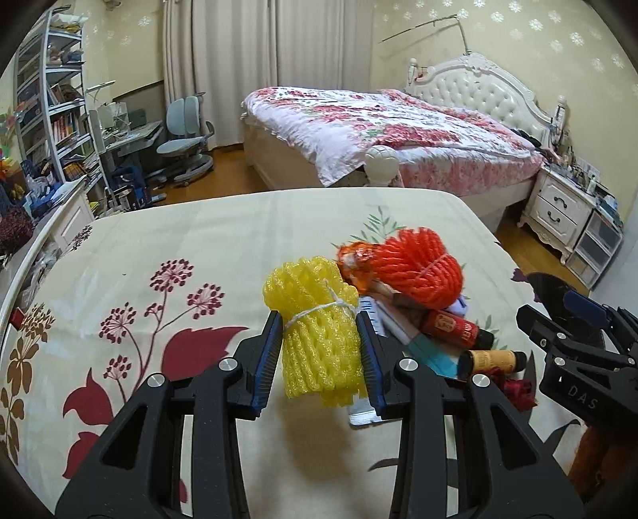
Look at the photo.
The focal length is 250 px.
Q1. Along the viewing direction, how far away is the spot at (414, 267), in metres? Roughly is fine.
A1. roughly 0.18 metres

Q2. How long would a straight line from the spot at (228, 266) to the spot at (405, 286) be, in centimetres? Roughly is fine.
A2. roughly 18 centimetres

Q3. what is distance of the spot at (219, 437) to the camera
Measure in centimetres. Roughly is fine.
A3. roughly 4 centimetres

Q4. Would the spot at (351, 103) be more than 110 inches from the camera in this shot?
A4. no

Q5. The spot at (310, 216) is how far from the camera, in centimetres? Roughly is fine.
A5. roughly 33 centimetres

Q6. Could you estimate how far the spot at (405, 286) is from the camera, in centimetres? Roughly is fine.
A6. roughly 18 centimetres

